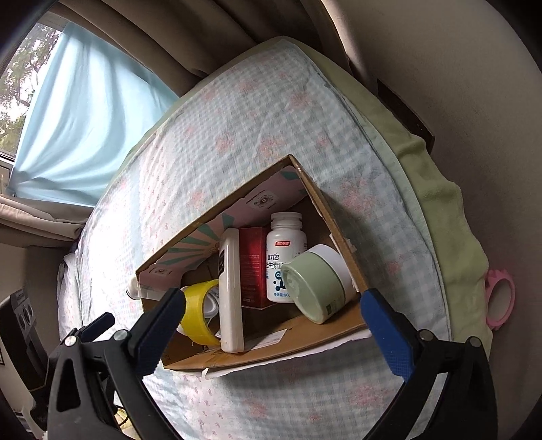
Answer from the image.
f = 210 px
Operator: is pixel (127,292) further away than 83 centimeters from cam
Answer yes or no.
Robot: no
Operator: Depth of pixel (289,195) from the viewer, in centimetres?
Robot: roughly 25.1 centimeters
Operator: Which is closest to the camera between pixel (200,317) and pixel (196,92)?
Robot: pixel (200,317)
Operator: what is distance of pixel (165,216) to the camera
I need it in centimetres.
Robot: roughly 43.6 centimeters
